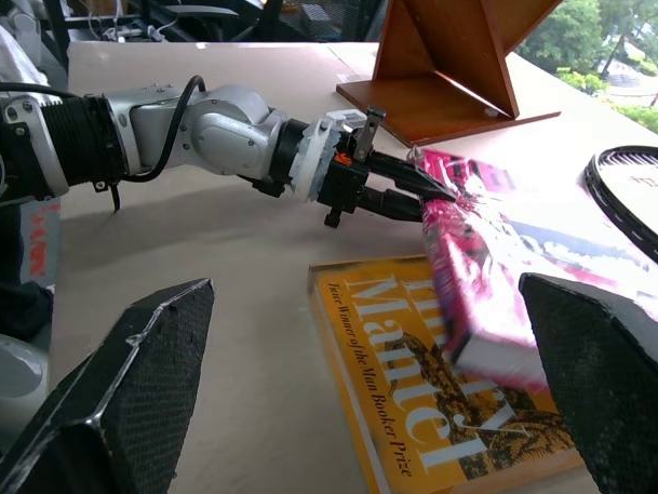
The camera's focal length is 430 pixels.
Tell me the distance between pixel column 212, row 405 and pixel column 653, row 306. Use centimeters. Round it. Straight line: 25 centimeters.
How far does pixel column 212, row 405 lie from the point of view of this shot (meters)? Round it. It's roughly 0.23 meters from the lens.
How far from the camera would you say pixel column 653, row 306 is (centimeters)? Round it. Roughly 23 centimeters from the viewpoint.
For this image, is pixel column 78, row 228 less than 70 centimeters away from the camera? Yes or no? Yes
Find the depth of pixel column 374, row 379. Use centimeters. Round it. 23 centimeters from the camera.
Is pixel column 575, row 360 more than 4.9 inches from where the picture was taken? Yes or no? No
